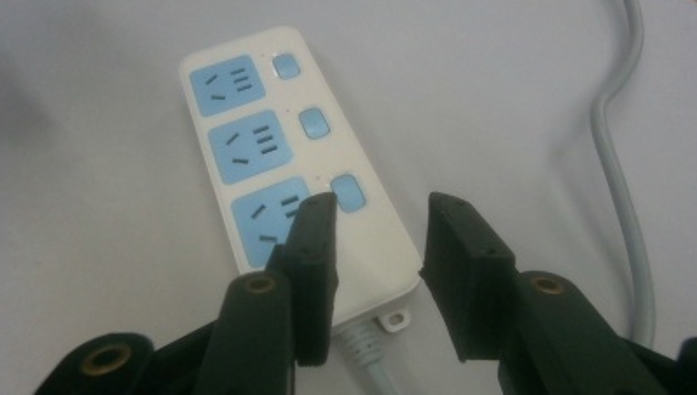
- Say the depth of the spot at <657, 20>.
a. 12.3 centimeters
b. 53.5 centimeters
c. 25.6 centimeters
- c
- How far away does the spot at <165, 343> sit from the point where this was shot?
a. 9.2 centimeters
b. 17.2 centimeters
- b
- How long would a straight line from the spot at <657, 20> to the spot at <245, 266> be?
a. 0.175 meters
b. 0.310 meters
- b
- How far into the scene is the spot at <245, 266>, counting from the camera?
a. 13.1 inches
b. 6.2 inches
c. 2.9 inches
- b
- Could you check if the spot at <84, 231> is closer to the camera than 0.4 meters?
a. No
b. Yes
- b
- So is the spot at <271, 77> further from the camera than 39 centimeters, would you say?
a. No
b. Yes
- a
